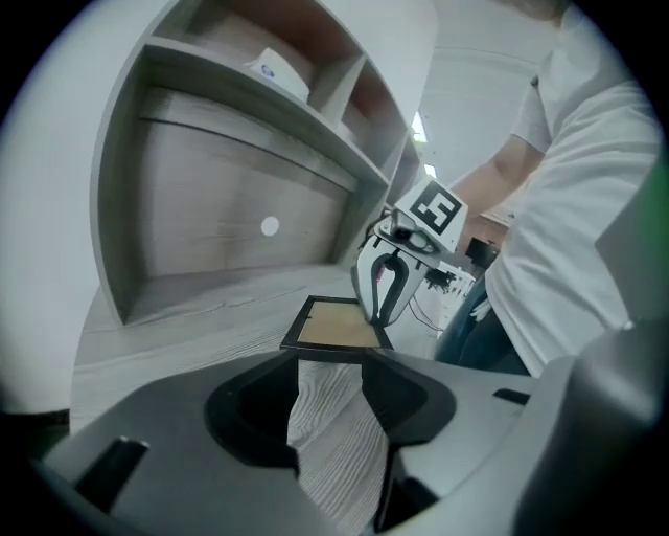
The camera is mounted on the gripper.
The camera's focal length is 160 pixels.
I need to know if point column 397, row 383 is closer than 11 cm to the camera. Answer yes or no.
Yes.
how far is point column 298, row 192 from point column 407, row 160 in real life
Tell me briefly.
distance from point column 407, row 160 to point column 298, row 192 is roughly 57.6 cm
Give me the range from the camera to point column 448, row 206. Tell me briefly.
Point column 448, row 206 sits 15.8 cm from the camera.
How far away does point column 420, row 275 sit from the point where this was shot? Tell me briefly.
From the lens, point column 420, row 275 is about 19.8 cm away.
camera to point column 298, row 192 distance pls
Tell me briefly.
In this image, the depth of point column 298, row 192 is roughly 39.1 cm.
